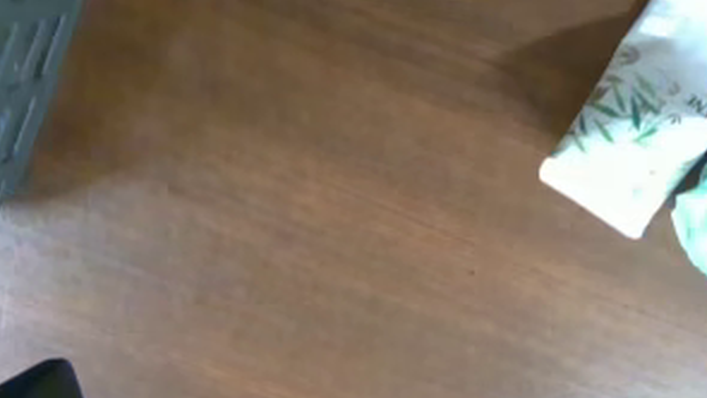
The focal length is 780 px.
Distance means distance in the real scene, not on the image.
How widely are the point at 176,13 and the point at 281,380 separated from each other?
183 mm

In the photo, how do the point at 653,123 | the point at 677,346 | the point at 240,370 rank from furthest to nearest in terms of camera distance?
the point at 240,370 > the point at 677,346 > the point at 653,123

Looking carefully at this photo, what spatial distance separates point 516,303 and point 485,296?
0.051ft

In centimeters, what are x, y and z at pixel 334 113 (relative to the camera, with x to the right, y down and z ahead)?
(-0.8, -4.0, 36.6)

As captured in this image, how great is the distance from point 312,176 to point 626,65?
15.3cm

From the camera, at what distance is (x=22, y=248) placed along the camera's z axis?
40.0cm

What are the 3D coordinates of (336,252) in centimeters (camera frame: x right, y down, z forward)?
(-0.7, 2.5, 38.3)

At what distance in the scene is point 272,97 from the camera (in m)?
0.368

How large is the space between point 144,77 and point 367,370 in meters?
0.175

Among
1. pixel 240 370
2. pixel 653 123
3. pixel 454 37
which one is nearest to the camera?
pixel 653 123

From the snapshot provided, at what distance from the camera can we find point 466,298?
381mm

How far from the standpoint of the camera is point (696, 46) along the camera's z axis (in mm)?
311

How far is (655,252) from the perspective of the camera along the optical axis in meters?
0.364

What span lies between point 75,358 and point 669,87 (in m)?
0.309

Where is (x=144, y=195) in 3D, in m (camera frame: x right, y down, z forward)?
(-0.096, -0.003, 0.387)

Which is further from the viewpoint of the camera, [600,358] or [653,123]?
[600,358]

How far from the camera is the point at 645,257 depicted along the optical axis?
1.197ft

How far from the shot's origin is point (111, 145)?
383 millimetres

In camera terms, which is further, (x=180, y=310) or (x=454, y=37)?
(x=180, y=310)

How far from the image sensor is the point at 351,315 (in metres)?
0.390

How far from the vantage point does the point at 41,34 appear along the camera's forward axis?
1.068ft

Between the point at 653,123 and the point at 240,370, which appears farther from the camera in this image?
the point at 240,370

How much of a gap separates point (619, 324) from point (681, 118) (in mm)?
117
